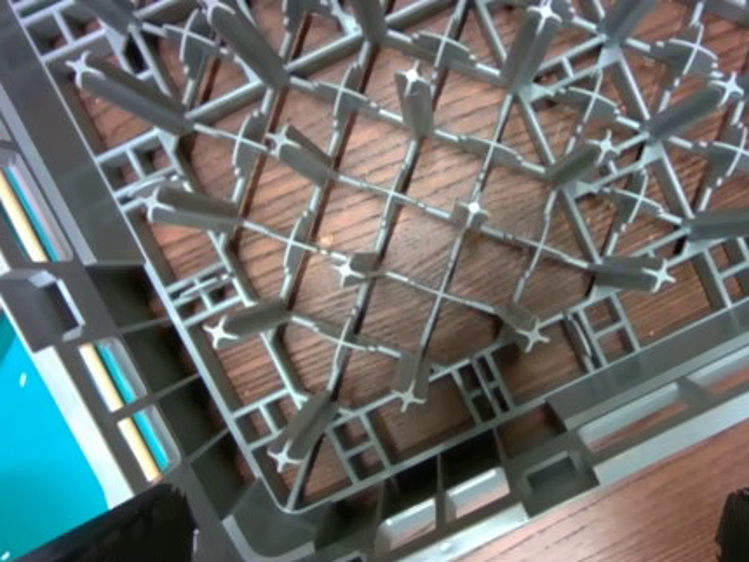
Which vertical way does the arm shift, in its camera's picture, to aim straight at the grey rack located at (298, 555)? Down
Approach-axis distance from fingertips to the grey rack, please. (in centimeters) 10.8 centimetres
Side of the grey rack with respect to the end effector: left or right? Left
